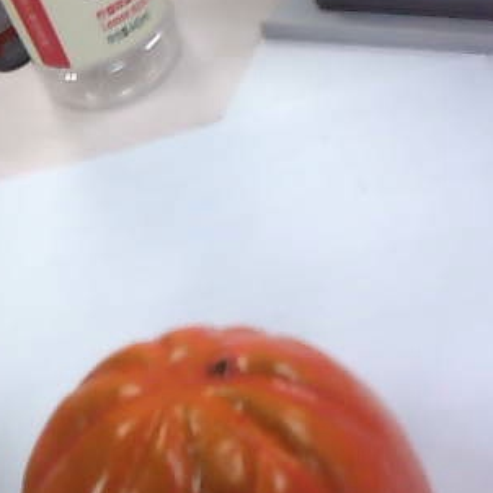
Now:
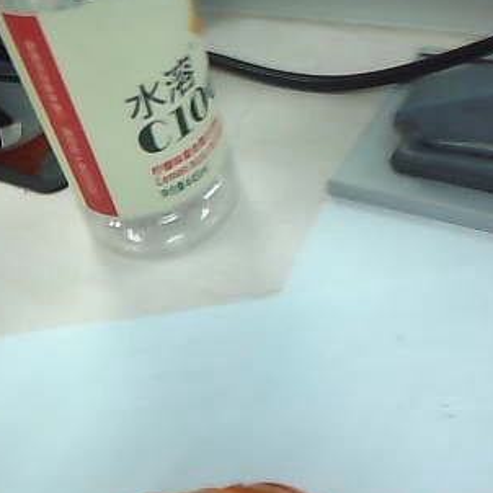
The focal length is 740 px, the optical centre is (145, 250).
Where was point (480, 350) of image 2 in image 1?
[392, 138]
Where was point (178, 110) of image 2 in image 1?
out of view
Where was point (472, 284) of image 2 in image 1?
[387, 90]
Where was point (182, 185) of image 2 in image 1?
[125, 31]
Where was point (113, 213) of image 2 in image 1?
[66, 64]
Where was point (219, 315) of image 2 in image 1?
[168, 145]
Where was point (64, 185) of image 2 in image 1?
[23, 58]
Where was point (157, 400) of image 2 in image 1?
[116, 216]
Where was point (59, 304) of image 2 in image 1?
[25, 156]
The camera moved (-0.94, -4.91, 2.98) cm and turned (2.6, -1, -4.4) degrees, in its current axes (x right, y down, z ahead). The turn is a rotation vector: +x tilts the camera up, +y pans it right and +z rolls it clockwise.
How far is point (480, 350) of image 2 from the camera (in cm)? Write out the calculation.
Same point in image 1: (392, 138)
Lens distortion: small
With the camera's turn undone = (392, 138) rotated by (-2.6, 1, 4.4) degrees = (412, 191)
Disparity in y = 191 - 350 = -159 px
Pixels from centre = 191 - 250 = -59 px
Depth = (focal length * move down - pixels from centre * move ahead) / disparity = (740 * (-4.91) - (-59) * 2.98) / (-159) = (-3633.4 - (-175.82)) / (-159) = -3457.58 / (-159) = 21.7 cm
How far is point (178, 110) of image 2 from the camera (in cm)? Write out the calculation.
Same point in image 1: out of view, so can't triangulate
Depth by eye ~ 24.5 cm
